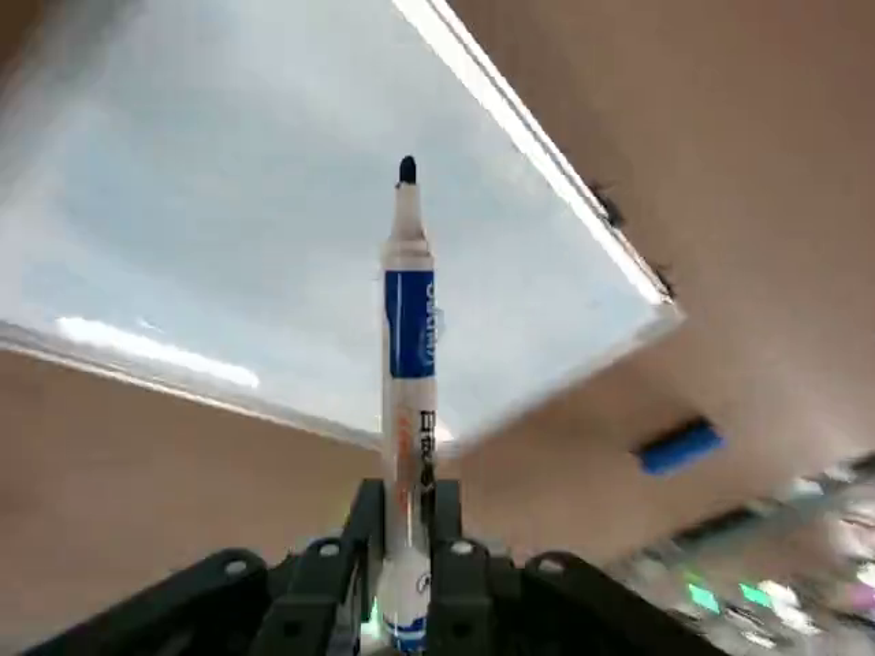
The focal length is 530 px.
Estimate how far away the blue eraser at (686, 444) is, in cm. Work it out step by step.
True span ~ 11.1 cm
Endpoints: (641, 467), (716, 430)
Apparent span = sqrt((716 - 641)**2 + (467 - 430)**2) = 84 px
Distance from the camera = focal length * true span / apparent span = 530 * 11.1 / 84 = 70.0 cm
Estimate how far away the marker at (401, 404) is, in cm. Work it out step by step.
True span ~ 1.3 cm
Endpoints: (383, 404), (434, 404)
Apparent span = 434 - 383 = 51 px
Distance from the camera = focal length * true span / apparent span = 530 * 1.3 / 51 = 13.5 cm
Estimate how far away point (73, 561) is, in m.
0.54
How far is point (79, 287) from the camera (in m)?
0.28
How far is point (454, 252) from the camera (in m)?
0.34
